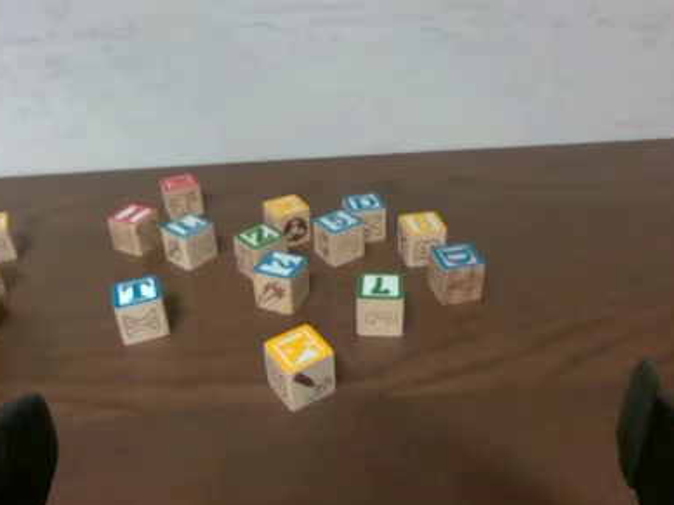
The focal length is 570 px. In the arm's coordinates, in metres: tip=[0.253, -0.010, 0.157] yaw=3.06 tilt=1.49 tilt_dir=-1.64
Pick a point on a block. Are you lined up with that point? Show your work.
Block: at (296, 353)
Spot straight below the gripper: below the picture
Offset right in the picture ~ -0.028 m
Offset up in the picture ~ 0.175 m
Picture right, in the arm's axes = (cos(yaw), sin(yaw)) = (cos(3.06), sin(3.06)) = (-0.997, 0.082)
Picture up, in the arm's axes = (-sin(yaw), cos(yaw)) = (-0.082, -0.997)
Move = offset right * picture right + offset up * picture up = -0.028 * (-0.997, 0.082) + 0.175 * (-0.082, -0.997) = (0.014, -0.177) m
Target = tip + move = (0.253, -0.010) + (0.014, -0.177) = (0.267, -0.187) m
Distance to move = sqrt(0.014**2 + (-0.177)**2) = 0.178 m
Lined up (within 0.02 m)? 0.178 >= 0.02, so no
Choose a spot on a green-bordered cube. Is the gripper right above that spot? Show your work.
Green-bordered cube: at (261, 240)
Spot straight below the gripper: below the picture
Offset right in the picture ~ -0.062 m
Offset up in the picture ~ 0.297 m
Picture right, in the arm's axes = (cos(yaw), sin(yaw)) = (cos(3.06), sin(3.06)) = (-0.997, 0.082)
Picture up, in the arm's axes = (-sin(yaw), cos(yaw)) = (-0.082, -0.997)
Move = offset right * picture right + offset up * picture up = -0.062 * (-0.997, 0.082) + 0.297 * (-0.082, -0.997) = (0.037, -0.301) m
Target = tip + move = (0.253, -0.010) + (0.037, -0.301) = (0.290, -0.311) m
Distance to move = sqrt(0.037**2 + (-0.301)**2) = 0.303 m
Lined up (within 0.02 m)? 0.303 >= 0.02, so no
